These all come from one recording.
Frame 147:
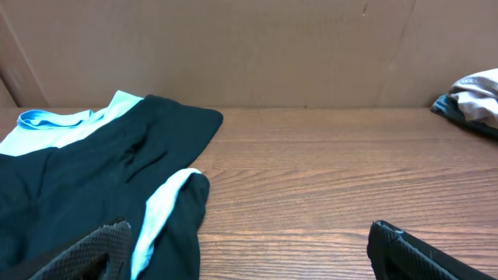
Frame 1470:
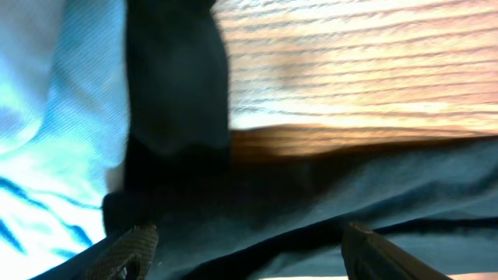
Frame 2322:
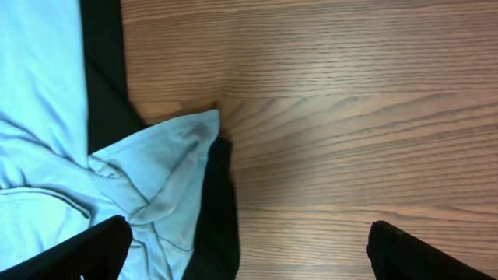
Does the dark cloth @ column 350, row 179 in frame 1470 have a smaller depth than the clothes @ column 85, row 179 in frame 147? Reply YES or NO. YES
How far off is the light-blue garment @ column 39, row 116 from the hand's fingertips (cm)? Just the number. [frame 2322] 29.7
